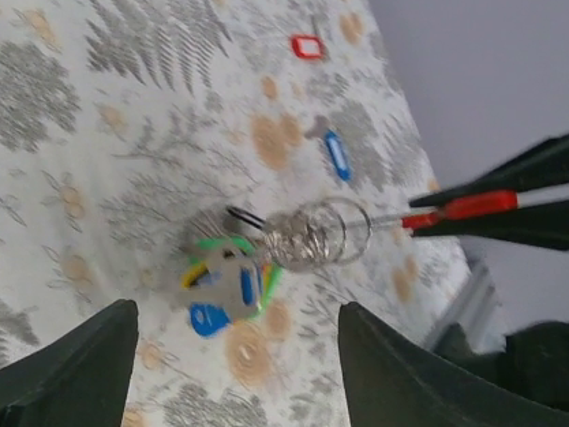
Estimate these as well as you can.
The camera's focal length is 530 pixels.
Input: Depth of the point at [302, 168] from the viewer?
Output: 17.8 in.
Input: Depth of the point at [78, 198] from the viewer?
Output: 10.2 in.
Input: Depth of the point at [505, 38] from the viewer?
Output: 28.3 in.
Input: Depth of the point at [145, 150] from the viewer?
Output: 12.1 in.
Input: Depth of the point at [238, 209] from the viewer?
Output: 14.2 in.
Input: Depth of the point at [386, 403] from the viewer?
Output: 3.9 in.
